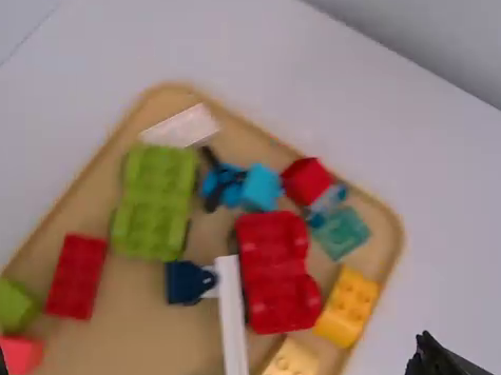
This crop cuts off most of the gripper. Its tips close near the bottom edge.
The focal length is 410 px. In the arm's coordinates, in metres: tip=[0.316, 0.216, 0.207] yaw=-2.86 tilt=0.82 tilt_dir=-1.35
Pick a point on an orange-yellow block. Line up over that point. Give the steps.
Orange-yellow block: pixel (347, 307)
Spot straight below the gripper: (185, 370)
Gap right in the picture ≈ 0.127 m
Gap up in the picture ≈ 0.047 m
Picture right, in the arm's axes = (cos(yaw), sin(yaw)) = (cos(-2.86), sin(-2.86)) = (-0.961, -0.278)
Picture up, in the arm's axes = (-sin(yaw), cos(yaw)) = (0.278, -0.961)
Move = gap right · picture right + gap up · picture up = 0.127 · (-0.961, -0.278) + 0.047 · (0.278, -0.961) = (-0.109, -0.080) m
Goal = tip + move = (0.316, 0.216) + (-0.109, -0.080) = (0.207, 0.136) m
Length of the move = √((-0.109)² + (-0.080)²) = 0.135 m
Already lined up (within 0.02 m)? 0.135 ≥ 0.02, so no
